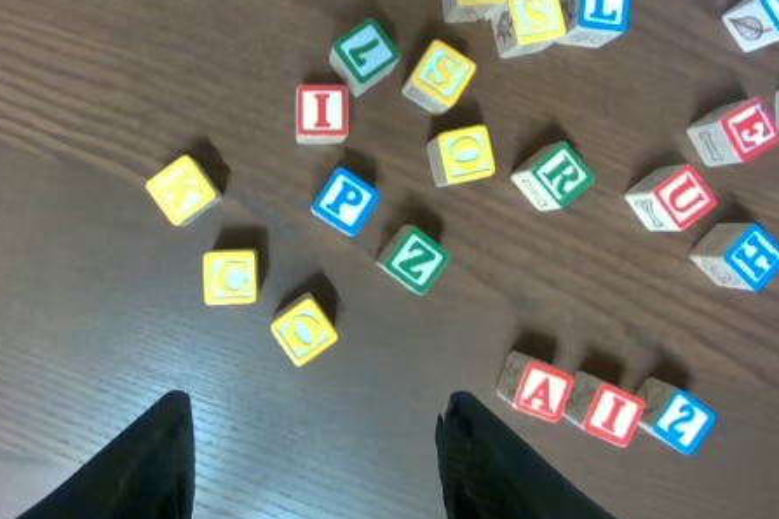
1. If the image were displayed upside down on a monitor, which of the yellow block at (302, 328) or the blue block at (345, 204) would a viewer see further down the screen?
the blue block
2. In the camera view, which side of the green block at (415, 258), left or right, faces away from the gripper?
right
